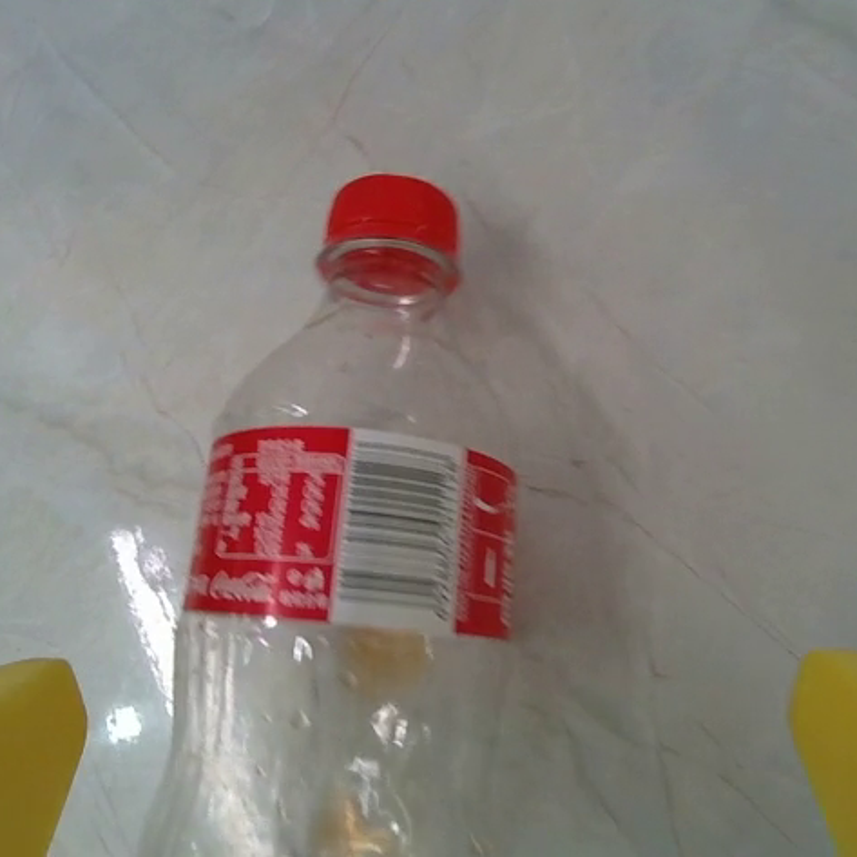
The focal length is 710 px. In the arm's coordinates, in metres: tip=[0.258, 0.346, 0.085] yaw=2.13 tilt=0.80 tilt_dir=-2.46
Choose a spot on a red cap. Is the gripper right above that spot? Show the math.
Red cap: pixel (390, 209)
Spot straight below the gripper: (460, 687)
Offset right in the image ~ -0.011 m
Offset up in the image ~ 0.094 m
Image right, in the arm's axes = (cos(yaw), sin(yaw)) = (cos(2.13), sin(2.13)) = (-0.531, 0.848)
Image up, in the arm's axes = (-sin(yaw), cos(yaw)) = (-0.848, -0.531)
Move = offset right * image right + offset up * image up = -0.011 * (-0.531, 0.848) + 0.094 * (-0.848, -0.531) = (-0.074, -0.059) m
New position = tip + move = (0.258, 0.346) + (-0.074, -0.059) = (0.184, 0.287) m
Length of the move = sqrt((-0.074)**2 + (-0.059)**2) = 0.095 m
Lined up (within 0.02 m)? 0.095 >= 0.02, so no
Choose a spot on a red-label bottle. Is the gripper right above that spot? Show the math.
Red-label bottle: pixel (350, 531)
Spot straight below the gripper: (460, 687)
Offset right in the image ~ -0.014 m
Offset up in the image ~ 0.024 m
Image right, in the arm's axes = (cos(yaw), sin(yaw)) = (cos(2.13), sin(2.13)) = (-0.531, 0.848)
Image up, in the arm's axes = (-sin(yaw), cos(yaw)) = (-0.848, -0.531)
Move = offset right * image right + offset up * image up = -0.014 * (-0.531, 0.848) + 0.024 * (-0.848, -0.531) = (-0.013, -0.025) m
New position = tip + move = (0.258, 0.346) + (-0.013, -0.025) = (0.245, 0.321) m
Length of the move = sqrt((-0.013)**2 + (-0.025)**2) = 0.028 m
Lined up (within 0.02 m)? 0.028 >= 0.02, so no
